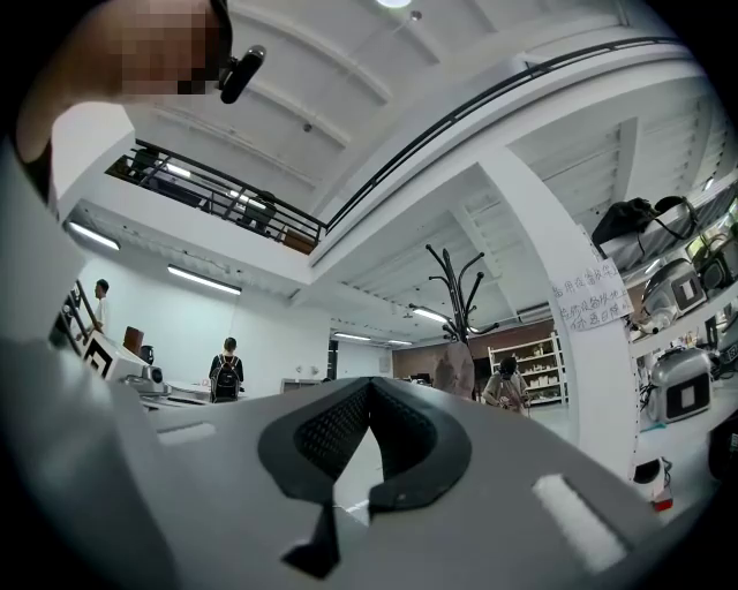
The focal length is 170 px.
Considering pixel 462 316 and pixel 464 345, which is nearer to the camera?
pixel 464 345

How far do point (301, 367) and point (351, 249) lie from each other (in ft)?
8.48

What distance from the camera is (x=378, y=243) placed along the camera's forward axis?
1.58 metres

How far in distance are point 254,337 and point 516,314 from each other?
219.65 inches

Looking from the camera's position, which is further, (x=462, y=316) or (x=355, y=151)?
(x=355, y=151)

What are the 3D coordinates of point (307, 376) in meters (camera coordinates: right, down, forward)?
(-1.240, 1.617, 3.094)

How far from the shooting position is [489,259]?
6.087 feet

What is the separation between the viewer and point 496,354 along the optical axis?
155.49 inches

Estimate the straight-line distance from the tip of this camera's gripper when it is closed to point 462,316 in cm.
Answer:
62.5

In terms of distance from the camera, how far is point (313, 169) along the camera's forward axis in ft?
12.39

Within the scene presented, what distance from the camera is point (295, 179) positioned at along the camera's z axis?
4.08 m

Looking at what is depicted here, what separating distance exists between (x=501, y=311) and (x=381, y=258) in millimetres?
3363

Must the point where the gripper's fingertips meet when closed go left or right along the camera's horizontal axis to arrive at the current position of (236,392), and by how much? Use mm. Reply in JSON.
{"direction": "left", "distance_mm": 1686}

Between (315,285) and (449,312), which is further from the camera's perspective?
(449,312)

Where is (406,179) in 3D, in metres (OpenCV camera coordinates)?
(0.287, -0.926, 1.251)

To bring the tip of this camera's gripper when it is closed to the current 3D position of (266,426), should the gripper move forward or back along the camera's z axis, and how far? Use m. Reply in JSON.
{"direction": "back", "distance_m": 0.066}

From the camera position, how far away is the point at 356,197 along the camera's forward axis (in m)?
2.40

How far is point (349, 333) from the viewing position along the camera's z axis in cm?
425.2

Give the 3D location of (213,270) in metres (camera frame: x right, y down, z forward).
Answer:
(-2.568, -0.378, 2.269)

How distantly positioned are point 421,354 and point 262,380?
13.178 feet

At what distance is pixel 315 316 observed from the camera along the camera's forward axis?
3.60 metres

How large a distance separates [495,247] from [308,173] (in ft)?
14.82

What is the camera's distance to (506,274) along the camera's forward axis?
7.577 feet

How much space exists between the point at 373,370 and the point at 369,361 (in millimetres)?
280

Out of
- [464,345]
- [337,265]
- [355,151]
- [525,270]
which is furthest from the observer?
[355,151]

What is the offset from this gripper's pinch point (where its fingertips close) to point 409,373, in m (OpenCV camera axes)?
(1.117, 2.256, 4.551)

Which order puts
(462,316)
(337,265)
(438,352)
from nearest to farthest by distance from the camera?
(462,316), (337,265), (438,352)
